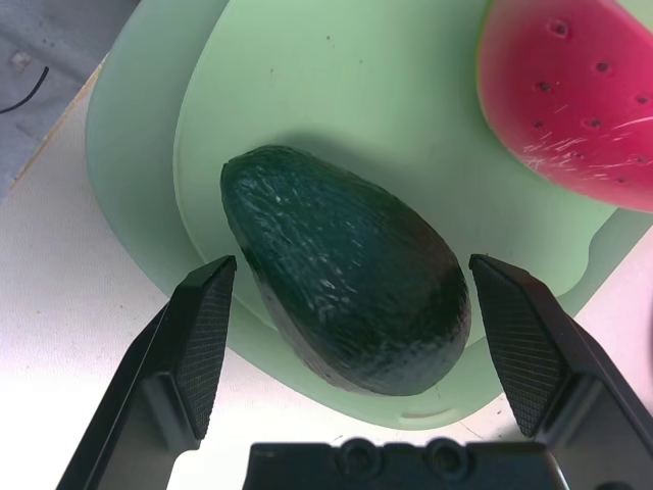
**At which pixel can you see the avocado, and how far away, in centimetres?**
<342, 300>, 10 cm

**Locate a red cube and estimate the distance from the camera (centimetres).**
no red cube in this image

